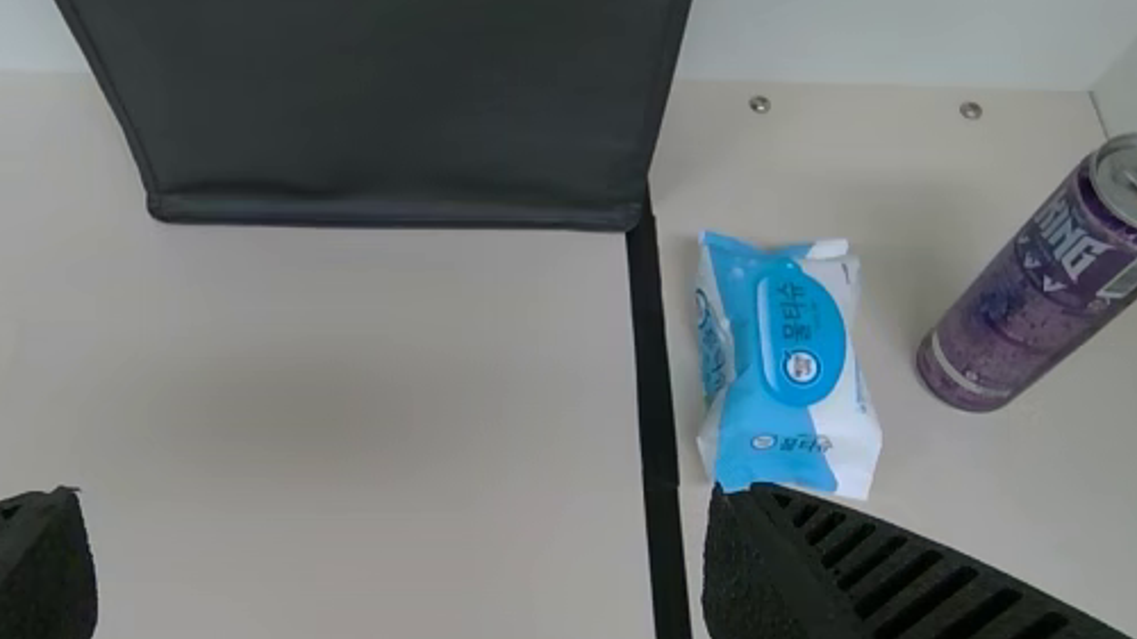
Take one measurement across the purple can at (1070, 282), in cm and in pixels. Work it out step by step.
Real span: about 5.8 cm
Endpoints: (1023, 225), (1104, 324)
Apparent span = sqrt((1104 - 1023)^2 + (324 - 225)^2) = 128 px
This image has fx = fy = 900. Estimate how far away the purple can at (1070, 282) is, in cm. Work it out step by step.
Distance = focal length * real span / apparent span = 900 * 5.8 / 128 = 40.8 cm
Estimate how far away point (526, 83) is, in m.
0.451
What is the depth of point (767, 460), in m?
0.449
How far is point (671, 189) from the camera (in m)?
0.559
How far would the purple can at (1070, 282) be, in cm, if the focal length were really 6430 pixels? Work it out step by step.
Distance = focal length * real span / apparent span = 6430 * 5.8 / 128 = 291.4 cm
